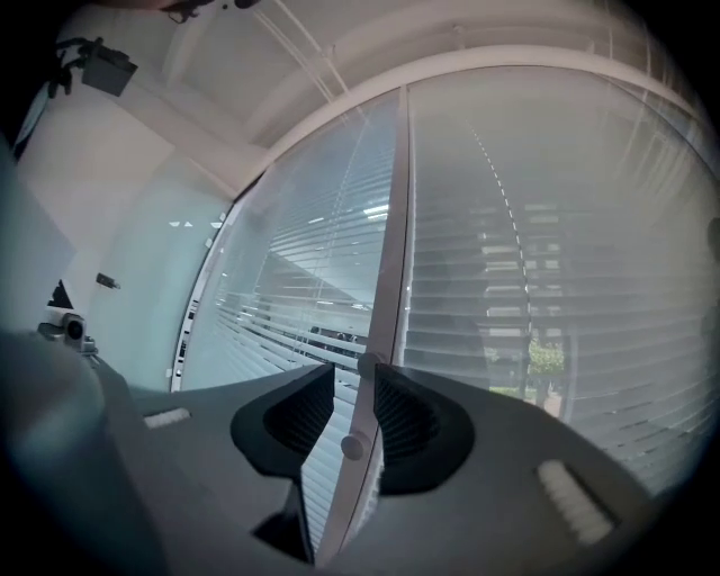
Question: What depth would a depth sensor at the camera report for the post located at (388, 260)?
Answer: Maybe 8.5in.

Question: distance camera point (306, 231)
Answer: Roughly 16.1in.

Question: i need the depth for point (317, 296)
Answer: 11.8in or so.

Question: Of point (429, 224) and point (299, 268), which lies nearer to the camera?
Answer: Pretty sure it's point (429, 224).

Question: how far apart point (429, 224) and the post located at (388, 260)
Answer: Just about 2.8in.

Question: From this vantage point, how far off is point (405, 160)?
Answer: Depth: 10.7in.

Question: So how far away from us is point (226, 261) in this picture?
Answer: It's roughly 26.2in from the lens.

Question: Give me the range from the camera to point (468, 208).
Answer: Roughly 7.2in from the viewpoint.

